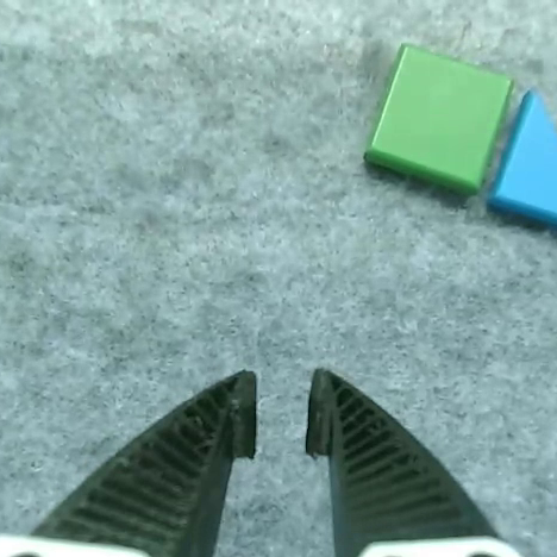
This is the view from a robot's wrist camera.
How wide does the hand have to open to take the green square? I need it in cm. Answer in JSON.
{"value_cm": 3.4}
How far away from the viewer does the blue triangle sit? I need it in cm. Answer in JSON.
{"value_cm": 16.1}
What's the camera depth reading for the green square? I need it in cm. Answer in JSON.
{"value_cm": 16.1}
